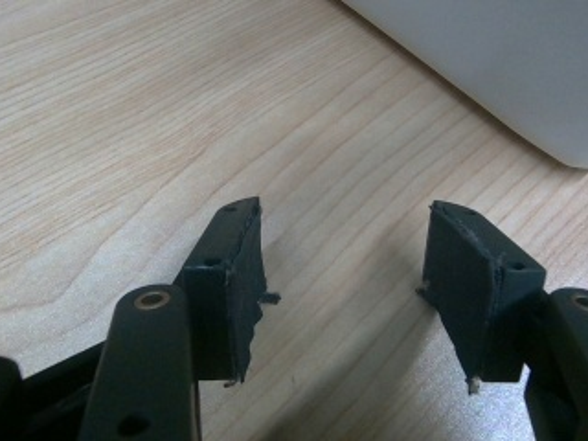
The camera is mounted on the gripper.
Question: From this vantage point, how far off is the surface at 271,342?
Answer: 4.0 inches

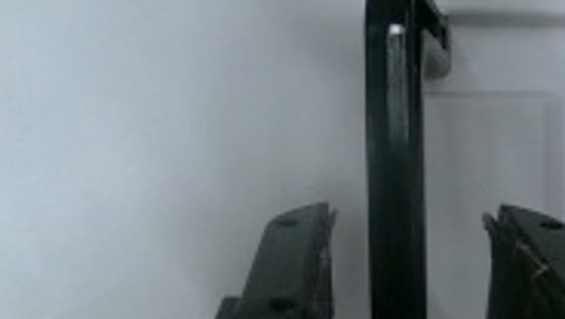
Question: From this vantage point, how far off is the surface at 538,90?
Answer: 6.0 inches

